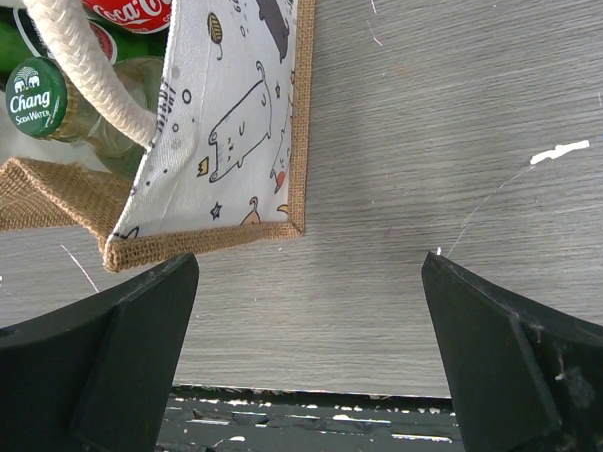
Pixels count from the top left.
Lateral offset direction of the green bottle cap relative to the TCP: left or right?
left
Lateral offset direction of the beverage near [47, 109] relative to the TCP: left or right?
left
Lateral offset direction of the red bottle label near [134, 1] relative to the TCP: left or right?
left
